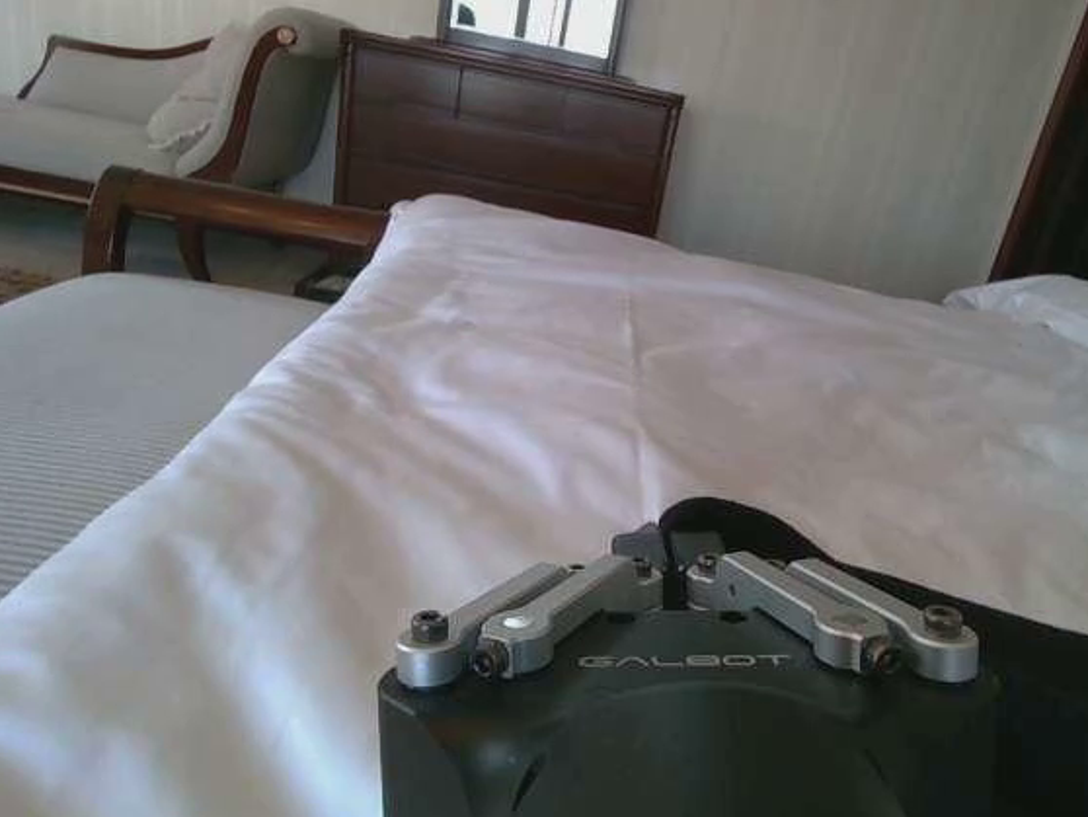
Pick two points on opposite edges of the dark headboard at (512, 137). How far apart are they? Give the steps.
True size ≈ 113.5 cm
Edges: (339, 116), (670, 158)
Apparent size = √((670 − 339)² + (158 − 116)²) = 334 px
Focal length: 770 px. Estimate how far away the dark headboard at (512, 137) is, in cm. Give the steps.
Depth = focal length × true size ÷ apparent size = 770 × 113.5 ÷ 334 = 261.7 cm
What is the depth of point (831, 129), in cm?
314.9
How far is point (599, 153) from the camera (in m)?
2.670
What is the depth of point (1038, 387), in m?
0.885
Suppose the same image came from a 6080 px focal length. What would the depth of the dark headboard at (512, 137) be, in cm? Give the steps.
Depth = focal length × true size ÷ apparent size = 6080 × 113.5 ÷ 334 = 2066.1 cm
